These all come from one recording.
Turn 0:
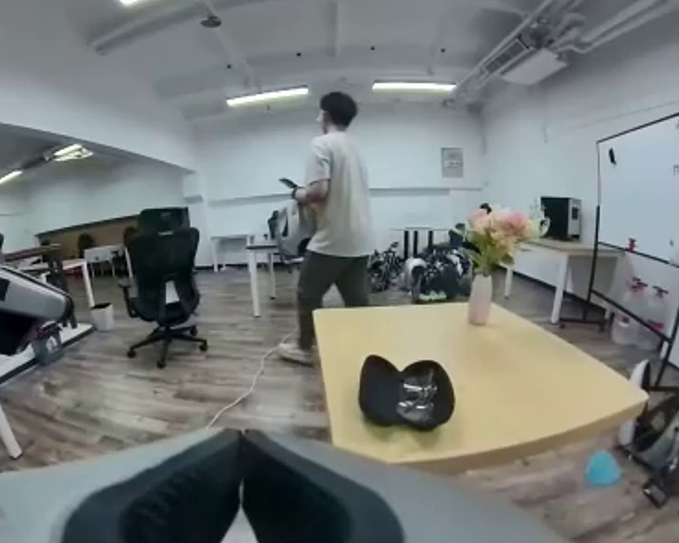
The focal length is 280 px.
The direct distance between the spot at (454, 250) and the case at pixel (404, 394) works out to 4.99 metres.
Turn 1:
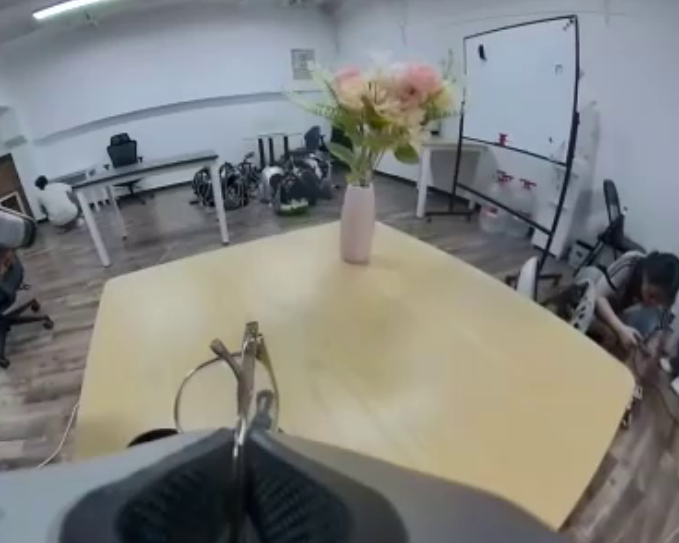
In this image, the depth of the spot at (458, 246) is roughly 2.54 metres.
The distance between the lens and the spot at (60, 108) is 2.59 metres.
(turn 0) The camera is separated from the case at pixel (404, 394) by 0.43 metres.
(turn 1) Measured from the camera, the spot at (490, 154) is 3.09 metres away.
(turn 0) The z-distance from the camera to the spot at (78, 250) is 4.61 metres.
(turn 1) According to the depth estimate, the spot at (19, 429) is 0.57 metres from the camera.
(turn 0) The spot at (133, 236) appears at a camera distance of 1.45 metres.
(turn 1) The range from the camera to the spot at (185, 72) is 3.57 metres.
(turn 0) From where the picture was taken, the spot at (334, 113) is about 1.57 metres away.
